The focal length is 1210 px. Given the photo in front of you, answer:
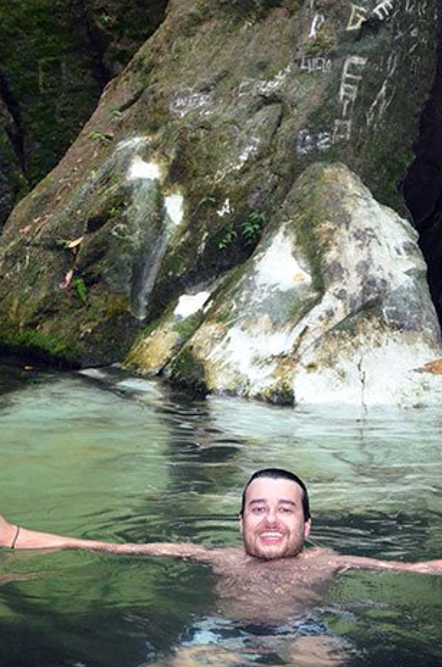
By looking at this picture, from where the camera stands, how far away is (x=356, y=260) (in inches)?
420

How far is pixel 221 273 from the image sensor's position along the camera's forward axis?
1188 cm

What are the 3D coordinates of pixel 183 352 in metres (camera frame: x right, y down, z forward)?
(-0.33, 0.18, 10.84)

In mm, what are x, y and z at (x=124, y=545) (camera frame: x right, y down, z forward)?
(-461, 1009, 5719)

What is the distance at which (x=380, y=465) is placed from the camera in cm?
787

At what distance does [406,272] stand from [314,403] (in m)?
1.67

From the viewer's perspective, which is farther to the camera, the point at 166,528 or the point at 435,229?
the point at 435,229

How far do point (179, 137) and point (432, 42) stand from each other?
2.68 m

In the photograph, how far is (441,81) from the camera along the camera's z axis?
14540 mm

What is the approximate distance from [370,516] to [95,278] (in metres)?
6.20

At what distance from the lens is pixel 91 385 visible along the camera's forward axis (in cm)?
1085

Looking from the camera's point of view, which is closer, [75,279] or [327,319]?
[327,319]

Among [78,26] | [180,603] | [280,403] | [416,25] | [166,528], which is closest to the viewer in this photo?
[180,603]

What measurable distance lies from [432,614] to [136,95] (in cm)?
954

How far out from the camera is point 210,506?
6.82 meters

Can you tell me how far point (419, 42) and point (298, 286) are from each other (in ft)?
9.78

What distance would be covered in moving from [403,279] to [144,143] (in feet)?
11.4

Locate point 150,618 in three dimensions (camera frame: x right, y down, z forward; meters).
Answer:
(-0.29, 1.17, 4.92)

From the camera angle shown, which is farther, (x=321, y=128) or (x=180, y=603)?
(x=321, y=128)

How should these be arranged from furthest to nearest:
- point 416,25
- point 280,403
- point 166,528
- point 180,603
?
point 416,25, point 280,403, point 166,528, point 180,603

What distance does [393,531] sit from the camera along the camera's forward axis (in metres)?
6.34

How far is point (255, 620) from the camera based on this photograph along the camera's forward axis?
4.93 metres

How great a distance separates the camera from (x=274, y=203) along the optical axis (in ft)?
38.6
